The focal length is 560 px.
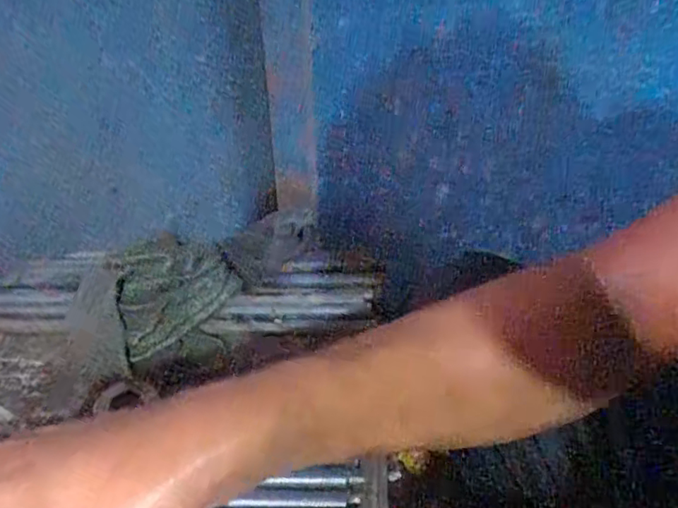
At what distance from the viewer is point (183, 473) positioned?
19.7cm

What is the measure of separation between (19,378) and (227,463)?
293 millimetres

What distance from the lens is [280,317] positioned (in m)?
0.427

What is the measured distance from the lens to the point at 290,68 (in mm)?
361

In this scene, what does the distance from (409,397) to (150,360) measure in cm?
23.2

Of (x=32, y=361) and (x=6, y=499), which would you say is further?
(x=32, y=361)

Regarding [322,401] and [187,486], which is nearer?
[187,486]

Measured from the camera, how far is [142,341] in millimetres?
405

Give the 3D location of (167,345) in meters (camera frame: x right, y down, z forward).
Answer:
(-0.127, 0.068, 0.413)

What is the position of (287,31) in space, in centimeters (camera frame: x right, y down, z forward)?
(-2.9, -12.7, 31.8)

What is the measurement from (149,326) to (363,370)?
0.222 m

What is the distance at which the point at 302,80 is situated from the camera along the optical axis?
0.364 metres

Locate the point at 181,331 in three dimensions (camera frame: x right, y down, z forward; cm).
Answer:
(-11.7, 5.8, 41.5)

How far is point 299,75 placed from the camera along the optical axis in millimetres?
358

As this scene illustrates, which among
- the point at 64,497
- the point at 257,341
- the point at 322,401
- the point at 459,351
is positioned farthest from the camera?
the point at 257,341

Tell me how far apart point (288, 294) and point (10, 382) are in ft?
0.707

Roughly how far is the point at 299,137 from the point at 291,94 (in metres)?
0.042

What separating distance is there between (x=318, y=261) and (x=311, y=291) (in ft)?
0.113

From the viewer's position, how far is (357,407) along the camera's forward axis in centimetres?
24.2

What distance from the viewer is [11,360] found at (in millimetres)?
433

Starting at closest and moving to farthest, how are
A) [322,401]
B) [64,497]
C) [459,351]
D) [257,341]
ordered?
1. [64,497]
2. [322,401]
3. [459,351]
4. [257,341]

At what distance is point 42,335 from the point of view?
0.446 meters

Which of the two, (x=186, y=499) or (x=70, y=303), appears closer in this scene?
(x=186, y=499)
